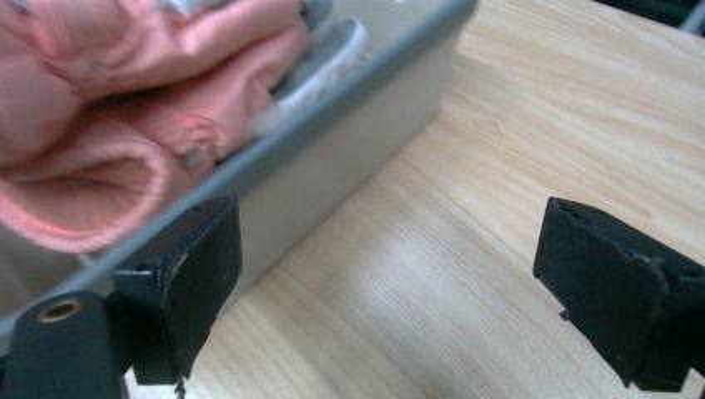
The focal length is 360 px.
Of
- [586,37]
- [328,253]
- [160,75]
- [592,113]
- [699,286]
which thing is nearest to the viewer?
[699,286]

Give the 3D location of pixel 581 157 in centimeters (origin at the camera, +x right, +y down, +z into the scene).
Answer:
(14.2, -2.6, 22.2)

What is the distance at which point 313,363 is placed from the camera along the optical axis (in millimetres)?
164

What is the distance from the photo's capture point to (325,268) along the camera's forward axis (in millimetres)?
189

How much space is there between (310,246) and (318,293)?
2.7 cm

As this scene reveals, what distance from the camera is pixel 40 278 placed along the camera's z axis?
177 mm

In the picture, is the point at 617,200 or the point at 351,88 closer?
the point at 351,88

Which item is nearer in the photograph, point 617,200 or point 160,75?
point 160,75

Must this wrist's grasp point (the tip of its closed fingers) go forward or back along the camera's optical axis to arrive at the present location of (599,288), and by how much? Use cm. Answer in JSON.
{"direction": "back", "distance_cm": 4.0}

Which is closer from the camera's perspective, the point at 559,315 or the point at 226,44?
the point at 226,44

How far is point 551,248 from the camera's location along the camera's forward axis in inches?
3.40

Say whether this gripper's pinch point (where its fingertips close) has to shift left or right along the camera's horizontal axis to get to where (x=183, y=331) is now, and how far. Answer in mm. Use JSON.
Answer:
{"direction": "left", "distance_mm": 40}

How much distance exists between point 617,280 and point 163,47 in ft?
0.49

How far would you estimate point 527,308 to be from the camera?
173 millimetres

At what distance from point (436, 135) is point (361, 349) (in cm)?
14.1

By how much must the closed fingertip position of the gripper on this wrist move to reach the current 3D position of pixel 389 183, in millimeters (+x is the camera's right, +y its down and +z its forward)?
(14, -16, 105)

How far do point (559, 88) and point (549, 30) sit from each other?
0.243 ft

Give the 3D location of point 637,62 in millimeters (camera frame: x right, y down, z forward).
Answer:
(215, -103, 270)

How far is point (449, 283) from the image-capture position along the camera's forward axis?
182 millimetres

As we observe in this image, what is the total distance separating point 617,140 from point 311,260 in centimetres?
20.6

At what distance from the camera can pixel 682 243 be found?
18.8 centimetres

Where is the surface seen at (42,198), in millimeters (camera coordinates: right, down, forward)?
(-112, 0, 130)

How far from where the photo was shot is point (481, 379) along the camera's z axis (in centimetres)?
15.7

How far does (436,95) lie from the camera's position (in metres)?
0.22

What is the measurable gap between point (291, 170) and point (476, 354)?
11.6 cm

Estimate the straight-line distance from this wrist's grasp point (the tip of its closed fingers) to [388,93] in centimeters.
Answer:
7.7

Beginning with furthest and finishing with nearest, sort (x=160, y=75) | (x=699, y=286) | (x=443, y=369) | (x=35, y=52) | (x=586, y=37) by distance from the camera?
(x=586, y=37), (x=443, y=369), (x=160, y=75), (x=35, y=52), (x=699, y=286)
